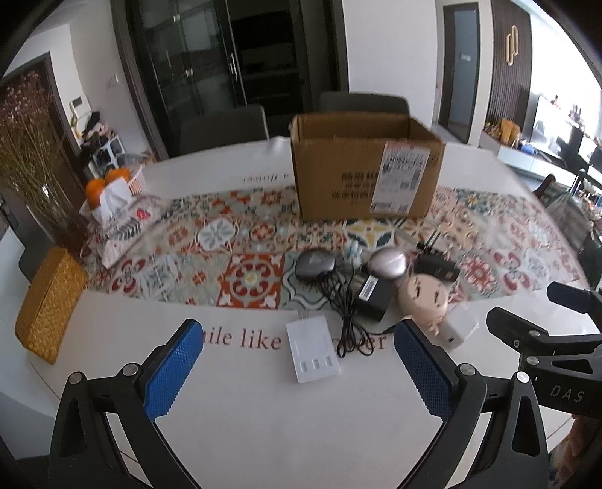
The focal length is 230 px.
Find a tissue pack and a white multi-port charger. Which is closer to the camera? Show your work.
Tissue pack: at (109, 187), depth ≈ 37.3 cm
White multi-port charger: at (312, 351), depth ≈ 25.0 cm
Depths: 25.0 < 37.3
Answer: white multi-port charger
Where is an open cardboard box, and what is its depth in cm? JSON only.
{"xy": [367, 169], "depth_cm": 31.5}
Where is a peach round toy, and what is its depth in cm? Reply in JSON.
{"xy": [423, 296], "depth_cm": 25.3}
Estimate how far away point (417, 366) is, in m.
0.081
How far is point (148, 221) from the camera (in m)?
0.455
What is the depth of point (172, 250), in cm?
41.0
